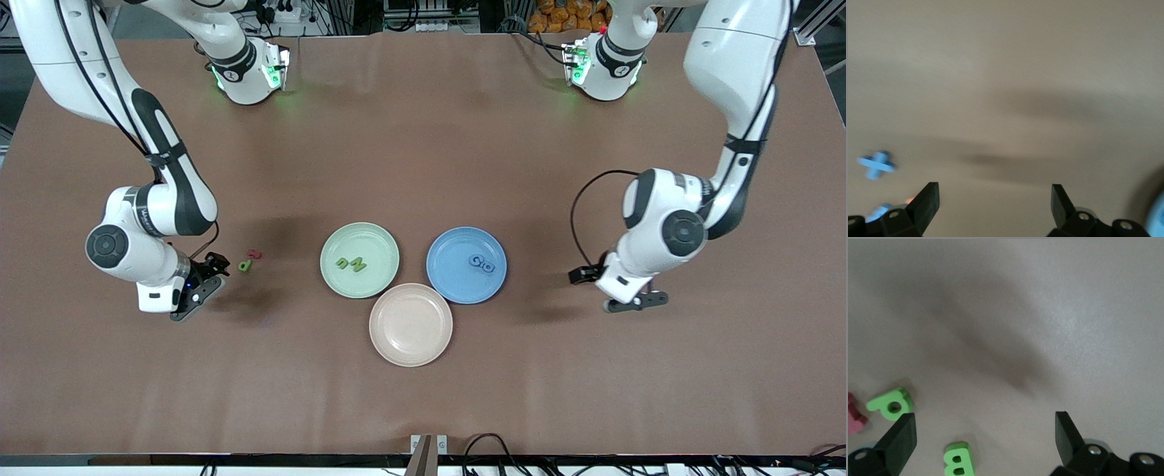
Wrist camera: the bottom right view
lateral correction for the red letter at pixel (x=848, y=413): left
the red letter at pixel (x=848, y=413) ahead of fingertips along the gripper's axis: 3 centimetres
